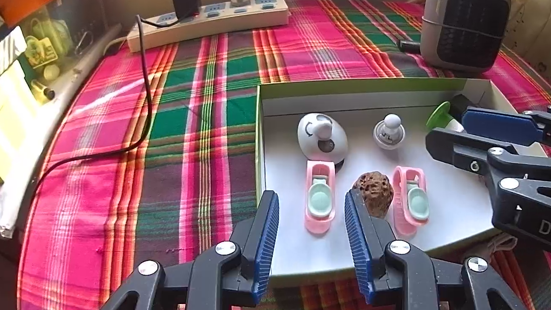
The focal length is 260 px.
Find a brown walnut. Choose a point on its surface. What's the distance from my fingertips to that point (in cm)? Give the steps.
Where the fingertips would meet: at (310, 198), depth ≈ 13.1 cm
Brown walnut: at (373, 188), depth ≈ 14.8 cm
Ahead = object depth - fingertip depth = 14.8 - 13.1 = 1.7 cm
Right of the fingertips ≈ 3.7 cm
Down from the fingertips ≈ -0.1 cm
Straight-line distance = √(ahead² + right² + down²) = √(1.7² + 3.7² + (-0.1)²) = 4.1 cm
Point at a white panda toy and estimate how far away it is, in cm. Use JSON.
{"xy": [322, 133], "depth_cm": 18.4}
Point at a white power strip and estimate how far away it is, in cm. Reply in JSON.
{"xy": [209, 22], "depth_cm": 32.9}
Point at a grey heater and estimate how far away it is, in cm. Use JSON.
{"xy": [465, 15], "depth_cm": 24.1}
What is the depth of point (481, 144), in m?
0.108
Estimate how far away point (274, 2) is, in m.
0.367
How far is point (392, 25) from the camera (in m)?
0.390
